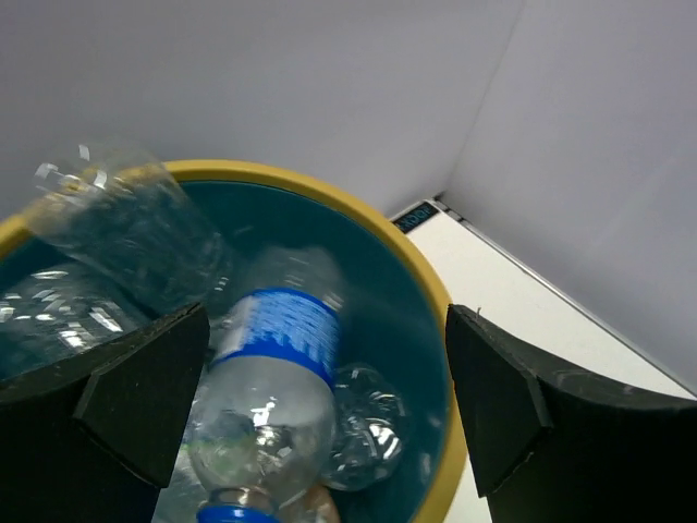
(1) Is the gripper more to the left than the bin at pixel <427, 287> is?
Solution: Yes
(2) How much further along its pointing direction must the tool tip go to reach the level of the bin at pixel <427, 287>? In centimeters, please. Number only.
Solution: 5.6
